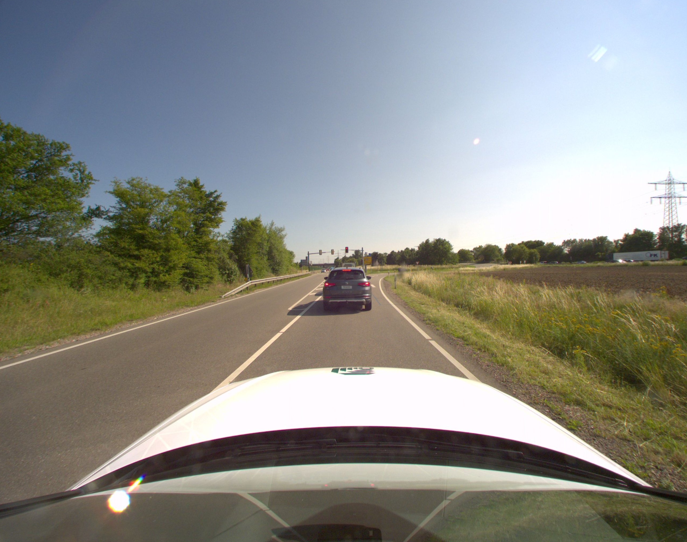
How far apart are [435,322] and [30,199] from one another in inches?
626

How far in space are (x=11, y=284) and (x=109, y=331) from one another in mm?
4220

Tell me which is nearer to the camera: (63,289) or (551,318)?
(551,318)

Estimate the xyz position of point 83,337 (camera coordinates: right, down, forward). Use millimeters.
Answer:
(-6319, 1594, 6468)

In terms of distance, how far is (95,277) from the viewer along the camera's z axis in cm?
1089

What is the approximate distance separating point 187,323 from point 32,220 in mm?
9729

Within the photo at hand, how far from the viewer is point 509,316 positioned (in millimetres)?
7044

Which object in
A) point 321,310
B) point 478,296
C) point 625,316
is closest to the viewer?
point 625,316

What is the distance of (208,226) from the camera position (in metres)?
18.1

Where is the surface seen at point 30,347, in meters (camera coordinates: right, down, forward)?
(-6.67, 1.61, 5.71)

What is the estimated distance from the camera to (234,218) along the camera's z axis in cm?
2718

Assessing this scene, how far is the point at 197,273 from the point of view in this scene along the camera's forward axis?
1642cm

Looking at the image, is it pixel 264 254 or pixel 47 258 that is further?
pixel 264 254

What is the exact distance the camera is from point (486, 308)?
857 centimetres

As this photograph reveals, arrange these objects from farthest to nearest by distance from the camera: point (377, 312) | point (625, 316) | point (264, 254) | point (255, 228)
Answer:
point (264, 254), point (255, 228), point (377, 312), point (625, 316)

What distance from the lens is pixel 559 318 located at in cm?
530

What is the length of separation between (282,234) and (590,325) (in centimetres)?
4204

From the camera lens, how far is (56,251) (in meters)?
10.9

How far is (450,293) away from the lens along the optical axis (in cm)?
1226

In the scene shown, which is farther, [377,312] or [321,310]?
[321,310]

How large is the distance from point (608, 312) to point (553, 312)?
1.06 meters

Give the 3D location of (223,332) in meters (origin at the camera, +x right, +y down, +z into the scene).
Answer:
(-2.98, 1.51, 6.52)

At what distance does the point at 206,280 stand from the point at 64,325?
988cm
